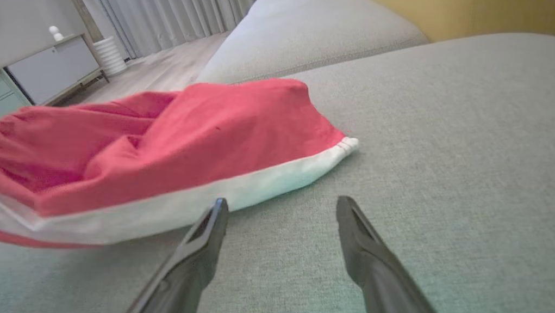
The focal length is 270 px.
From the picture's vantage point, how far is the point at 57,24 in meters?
2.766

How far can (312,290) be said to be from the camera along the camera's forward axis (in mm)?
139

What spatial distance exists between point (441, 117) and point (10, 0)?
349.8cm

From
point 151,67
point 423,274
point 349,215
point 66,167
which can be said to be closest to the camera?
point 349,215

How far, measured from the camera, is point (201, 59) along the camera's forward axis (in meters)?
2.583

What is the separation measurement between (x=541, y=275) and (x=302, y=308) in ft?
0.382

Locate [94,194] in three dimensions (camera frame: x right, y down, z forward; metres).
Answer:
(-0.108, 0.022, 0.155)

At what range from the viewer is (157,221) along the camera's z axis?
164 mm

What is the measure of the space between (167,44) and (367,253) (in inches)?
164.22

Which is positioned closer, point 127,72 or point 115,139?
point 115,139

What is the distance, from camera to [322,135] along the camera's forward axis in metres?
0.213

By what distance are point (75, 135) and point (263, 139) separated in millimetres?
136

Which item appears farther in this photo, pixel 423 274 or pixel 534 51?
pixel 534 51

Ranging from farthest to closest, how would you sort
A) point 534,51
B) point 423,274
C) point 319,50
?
point 319,50 → point 534,51 → point 423,274

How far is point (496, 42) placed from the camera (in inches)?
13.86

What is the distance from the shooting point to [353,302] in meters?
0.130

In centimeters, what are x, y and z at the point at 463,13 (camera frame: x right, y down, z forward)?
(34.5, -26.4, 50.9)

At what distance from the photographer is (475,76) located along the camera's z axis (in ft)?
0.894

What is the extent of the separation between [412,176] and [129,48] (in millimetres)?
4333

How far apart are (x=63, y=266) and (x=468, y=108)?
1.158 ft

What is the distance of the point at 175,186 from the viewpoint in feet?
0.553

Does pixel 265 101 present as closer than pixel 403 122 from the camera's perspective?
Yes

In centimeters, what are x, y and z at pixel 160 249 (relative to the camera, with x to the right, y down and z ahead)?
(-8.3, 6.6, 18.4)
